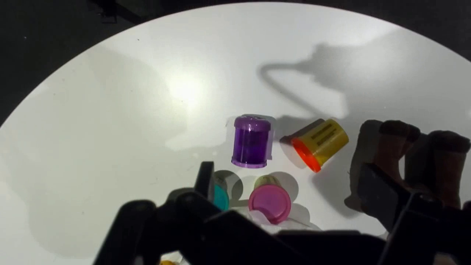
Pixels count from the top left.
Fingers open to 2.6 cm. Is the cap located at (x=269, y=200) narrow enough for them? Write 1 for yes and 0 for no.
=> 0
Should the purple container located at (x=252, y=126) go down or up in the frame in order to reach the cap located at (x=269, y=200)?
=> down
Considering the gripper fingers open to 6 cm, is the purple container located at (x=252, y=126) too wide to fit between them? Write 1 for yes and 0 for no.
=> 0
